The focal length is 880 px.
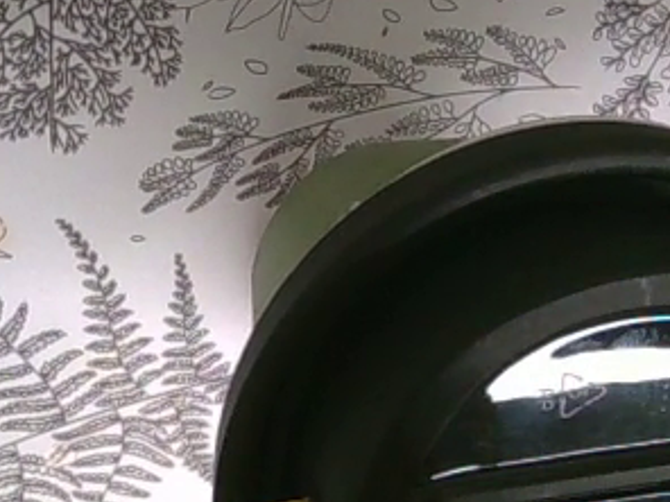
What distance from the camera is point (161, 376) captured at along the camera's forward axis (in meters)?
0.218

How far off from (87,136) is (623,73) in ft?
0.443

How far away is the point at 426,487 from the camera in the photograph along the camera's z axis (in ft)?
0.282

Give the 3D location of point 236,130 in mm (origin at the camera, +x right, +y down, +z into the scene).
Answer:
(-23, -29, 209)

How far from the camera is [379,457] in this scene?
8.1 cm

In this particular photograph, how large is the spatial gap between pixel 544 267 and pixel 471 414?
0.016 m

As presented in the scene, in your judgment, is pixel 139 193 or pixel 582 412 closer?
pixel 582 412

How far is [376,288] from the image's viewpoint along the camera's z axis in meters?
0.091

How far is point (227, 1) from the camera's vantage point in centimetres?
20.3

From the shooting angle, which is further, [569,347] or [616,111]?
[616,111]

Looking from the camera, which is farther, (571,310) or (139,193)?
(139,193)

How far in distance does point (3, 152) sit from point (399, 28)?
97mm

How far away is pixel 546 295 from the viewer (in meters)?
0.081

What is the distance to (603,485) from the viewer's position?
90 millimetres

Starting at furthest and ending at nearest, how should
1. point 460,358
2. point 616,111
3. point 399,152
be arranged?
point 616,111 → point 399,152 → point 460,358

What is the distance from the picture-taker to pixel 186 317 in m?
0.216

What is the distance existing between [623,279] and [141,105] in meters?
0.147

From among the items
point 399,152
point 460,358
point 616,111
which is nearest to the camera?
point 460,358

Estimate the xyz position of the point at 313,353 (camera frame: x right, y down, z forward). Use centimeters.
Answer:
(-0.2, 1.1, 9.3)

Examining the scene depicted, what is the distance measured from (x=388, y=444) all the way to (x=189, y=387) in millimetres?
145

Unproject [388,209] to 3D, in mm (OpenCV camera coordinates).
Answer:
(5, -4, 91)

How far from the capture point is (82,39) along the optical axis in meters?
0.199

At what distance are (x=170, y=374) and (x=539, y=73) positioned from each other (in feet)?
0.390
